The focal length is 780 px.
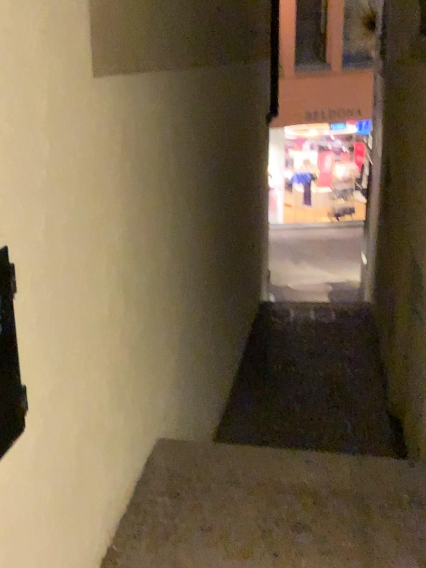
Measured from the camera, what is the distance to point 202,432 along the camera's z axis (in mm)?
4809

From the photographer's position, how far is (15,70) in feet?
6.46

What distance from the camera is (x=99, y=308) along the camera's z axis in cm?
279

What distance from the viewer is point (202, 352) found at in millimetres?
4880

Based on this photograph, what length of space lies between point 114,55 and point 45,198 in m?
1.00

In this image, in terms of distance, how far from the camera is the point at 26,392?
2.09m

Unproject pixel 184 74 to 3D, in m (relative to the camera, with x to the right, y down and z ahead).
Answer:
(-0.16, -1.17, 4.45)

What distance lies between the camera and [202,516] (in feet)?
10.0

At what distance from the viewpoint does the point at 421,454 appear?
3660 mm

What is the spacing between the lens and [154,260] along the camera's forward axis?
150 inches

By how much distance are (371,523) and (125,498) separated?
0.98 m

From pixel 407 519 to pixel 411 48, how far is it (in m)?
3.03

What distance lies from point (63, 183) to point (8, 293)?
527mm

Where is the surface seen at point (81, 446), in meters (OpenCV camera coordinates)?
(-0.44, 0.55, 2.58)

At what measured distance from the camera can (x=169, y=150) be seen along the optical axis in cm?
411

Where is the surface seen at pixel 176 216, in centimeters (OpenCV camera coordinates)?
(-20, -37, 433)
